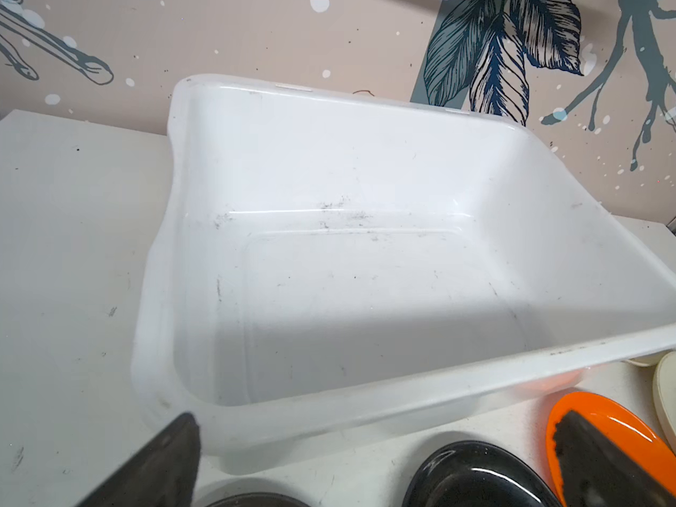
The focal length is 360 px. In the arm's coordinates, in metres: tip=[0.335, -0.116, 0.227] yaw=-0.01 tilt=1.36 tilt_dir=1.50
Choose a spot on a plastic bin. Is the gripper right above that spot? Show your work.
Plastic bin: at (419, 160)
Spot straight below the gripper: below the picture
Offset right in the picture ≈ 0.097 m
Offset up in the picture ≈ 0.366 m
Picture right, in the arm's axes = (cos(yaw), sin(yaw)) = (cos(-0.01), sin(-0.01)) = (1.000, -0.010)
Picture up, in the arm's axes = (-sin(yaw), cos(yaw)) = (0.010, 1.000)
Move = offset right × picture right + offset up × picture up = 0.097 × (1.000, -0.010) + 0.366 × (0.010, 1.000) = (0.101, 0.365) m
New position = tip + move = (0.335, -0.116) + (0.101, 0.365) = (0.436, 0.249) m
Length of the move = √(0.101² + 0.365²) = 0.379 m
Lined up (within 0.02 m)? 0.379 ≥ 0.02, so no
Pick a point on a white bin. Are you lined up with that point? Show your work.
White bin: at (365, 160)
Spot straight below the gripper: below the picture
Offset right in the picture ≈ 0.029 m
Offset up in the picture ≈ 0.346 m
Picture right, in the arm's axes = (cos(yaw), sin(yaw)) = (cos(-0.01), sin(-0.01)) = (1.000, -0.010)
Picture up, in the arm's axes = (-sin(yaw), cos(yaw)) = (0.010, 1.000)
Move = offset right × picture right + offset up × picture up = 0.029 × (1.000, -0.010) + 0.346 × (0.010, 1.000) = (0.032, 0.346) m
New position = tip + move = (0.335, -0.116) + (0.032, 0.346) = (0.367, 0.230) m
Length of the move = √(0.032² + 0.346²) = 0.347 m
Lined up (within 0.02 m)? 0.347 ≥ 0.02, so no
